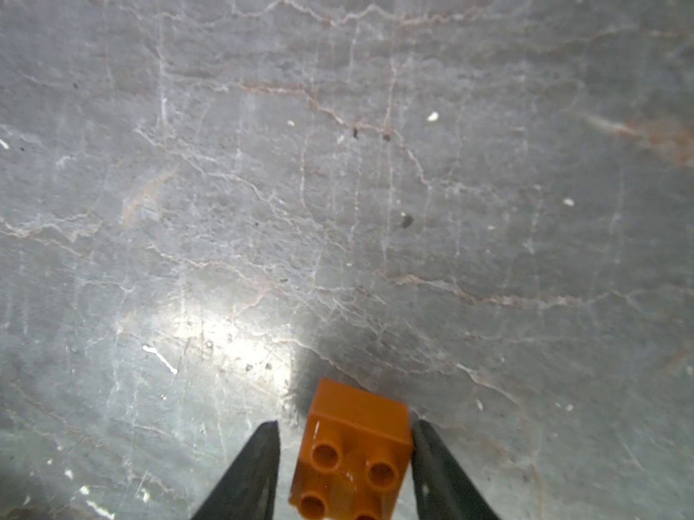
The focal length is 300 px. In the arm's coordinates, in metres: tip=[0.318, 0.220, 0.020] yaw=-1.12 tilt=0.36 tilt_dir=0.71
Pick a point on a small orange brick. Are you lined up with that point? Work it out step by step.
Small orange brick: pixel (355, 461)
Going straight down, the gripper lands at: (345, 436)
Offset right in the picture ≈ 0.004 m
Offset up in the picture ≈ -0.001 m
Picture right, in the arm's axes = (cos(yaw), sin(yaw)) = (cos(-1.12), sin(-1.12)) = (0.436, -0.900)
Picture up, in the arm's axes = (-sin(yaw), cos(yaw)) = (0.900, 0.436)
Move = offset right × picture right + offset up × picture up = 0.004 × (0.436, -0.900) + (-0.001) × (0.900, 0.436) = (0.001, -0.004) m
Target = tip + move = (0.318, 0.220) + (0.001, -0.004) = (0.319, 0.216) m
Length of the move = √(0.001² + (-0.004)²) = 0.004 m
Lined up (within 0.02 m)? 0.004 < 0.02, so yes
